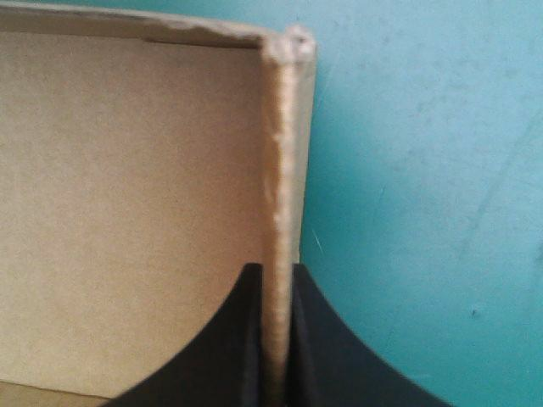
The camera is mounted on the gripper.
- What distance is point <141, 258> from the camera at?
- 0.177 metres
- Please tell me the depth of point <382, 18> as seen from the camera.
- 0.166 metres
- What's the depth to point <455, 64>?
- 0.166 metres
